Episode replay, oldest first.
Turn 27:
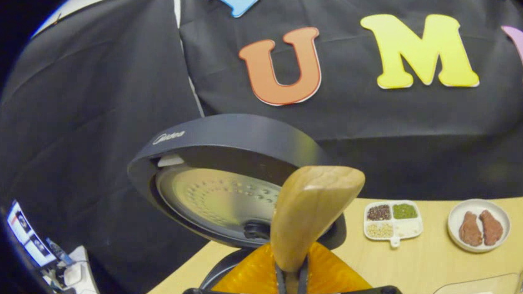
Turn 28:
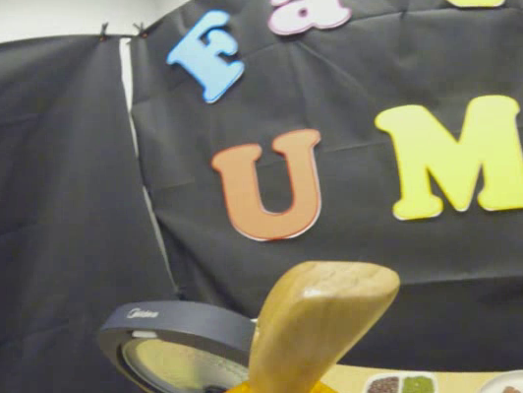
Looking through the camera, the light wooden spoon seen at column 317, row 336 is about 3.0 inches away.
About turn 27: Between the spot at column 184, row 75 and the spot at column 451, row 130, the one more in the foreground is the spot at column 451, row 130.
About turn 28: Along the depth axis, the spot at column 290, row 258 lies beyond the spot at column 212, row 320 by 22.6 inches.
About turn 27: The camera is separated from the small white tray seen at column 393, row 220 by 16.1 inches.
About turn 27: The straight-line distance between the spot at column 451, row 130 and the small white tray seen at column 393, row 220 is 15.5 inches.
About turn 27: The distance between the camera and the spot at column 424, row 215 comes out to 15.2 inches.
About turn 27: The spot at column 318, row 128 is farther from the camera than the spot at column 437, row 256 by 16.8 inches.
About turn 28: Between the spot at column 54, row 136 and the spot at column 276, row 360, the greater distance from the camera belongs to the spot at column 54, row 136.
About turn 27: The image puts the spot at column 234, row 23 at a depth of 25.5 inches.
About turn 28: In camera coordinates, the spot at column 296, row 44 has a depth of 30.6 inches.
